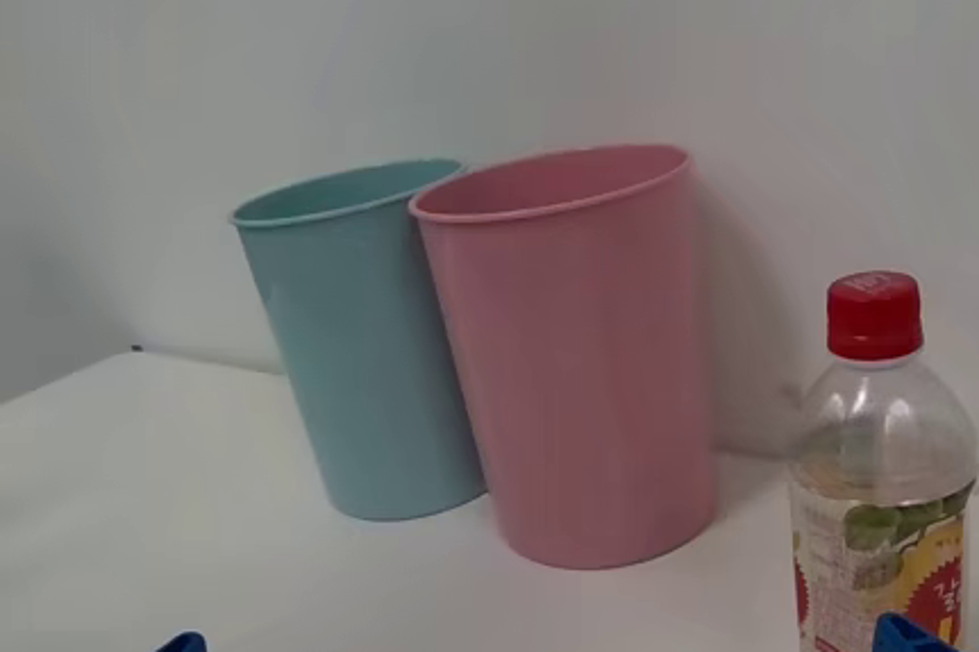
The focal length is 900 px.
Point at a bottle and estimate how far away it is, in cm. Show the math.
Position in the image: (877, 539)
Opposite edges: (792, 523), (964, 540)
Size in the image = √((964 − 792)² + (540 − 523)²) = 173 px
Actual size ≈ 6.0 cm
Depth = focal length × actual size / size in the image = 900 × 6.0 / 173 = 31.2 cm
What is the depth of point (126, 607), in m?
0.589
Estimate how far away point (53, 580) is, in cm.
63.9
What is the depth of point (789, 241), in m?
0.541
